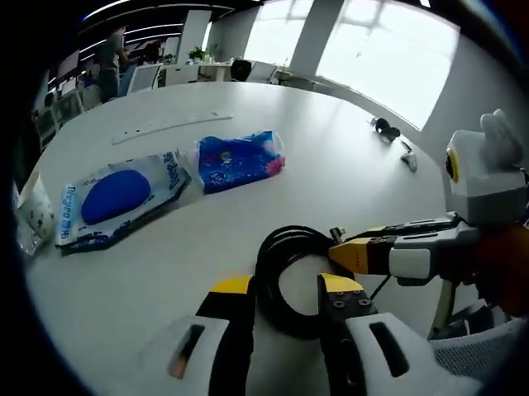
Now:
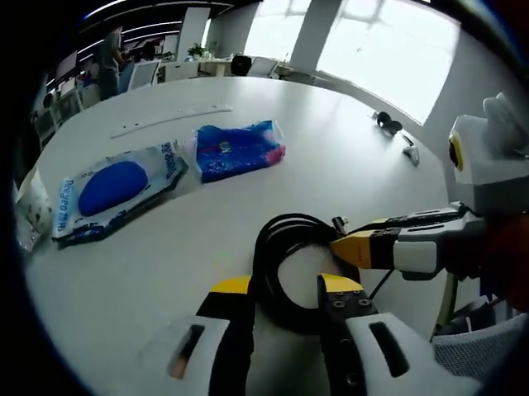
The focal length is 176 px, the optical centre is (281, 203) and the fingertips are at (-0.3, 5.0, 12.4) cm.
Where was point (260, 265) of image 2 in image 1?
[262, 273]
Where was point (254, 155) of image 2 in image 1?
[254, 166]
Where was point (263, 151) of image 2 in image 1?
[263, 162]
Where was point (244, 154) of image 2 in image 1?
[245, 165]
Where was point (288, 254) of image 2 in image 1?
[288, 264]
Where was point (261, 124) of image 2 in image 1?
[262, 134]
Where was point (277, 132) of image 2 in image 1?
[277, 142]
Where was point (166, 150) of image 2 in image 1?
[168, 160]
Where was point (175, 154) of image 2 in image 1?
[178, 165]
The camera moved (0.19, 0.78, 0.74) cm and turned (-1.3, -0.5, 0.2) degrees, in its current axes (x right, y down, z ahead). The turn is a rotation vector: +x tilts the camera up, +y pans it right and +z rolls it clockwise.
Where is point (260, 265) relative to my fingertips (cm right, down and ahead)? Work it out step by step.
In image 1: (262, 273)
Lens distortion: small
Corrected for the turn = (262, 273) rotated by (1.3, 0.5, -0.2) degrees = (264, 268)
Shift in x = 264 - 260 = 4 px, too small to triangulate
Depth ~ 12.9 cm
Right of the camera ~ -1.6 cm
Down from the camera ~ 4.8 cm
Offset = (right, down, depth) - fingertips = (-1.6, 4.8, 12.9) - (-0.3, 5.0, 12.4) = (-1.3, -0.2, 0.5) cm
If I closed now, would that point be between the fingertips? yes
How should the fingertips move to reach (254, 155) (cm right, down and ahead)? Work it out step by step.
In image 1: (254, 166)
Lens distortion: small
Corrected for the turn = (254, 166) rotated by (1.3, 0.5, -0.2) degrees = (255, 162)
Shift in y = 162 - 155 = 7 px, too small to triangulate
Depth ~ 24.0 cm
Right of the camera ~ -3.8 cm
Down from the camera ~ -6.8 cm
Offset = (right, down, depth) - fingertips = (-3.8, -6.8, 24.0) - (-0.3, 5.0, 12.4) = (-3.5, -11.8, 11.6) cm
If I closed now, would that point be between the fingertips? no
